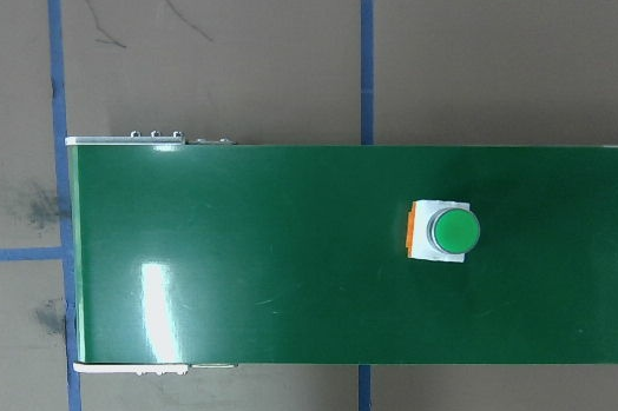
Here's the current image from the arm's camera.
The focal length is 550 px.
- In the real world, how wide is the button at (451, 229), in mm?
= 29
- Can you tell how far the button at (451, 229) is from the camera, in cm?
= 33.4
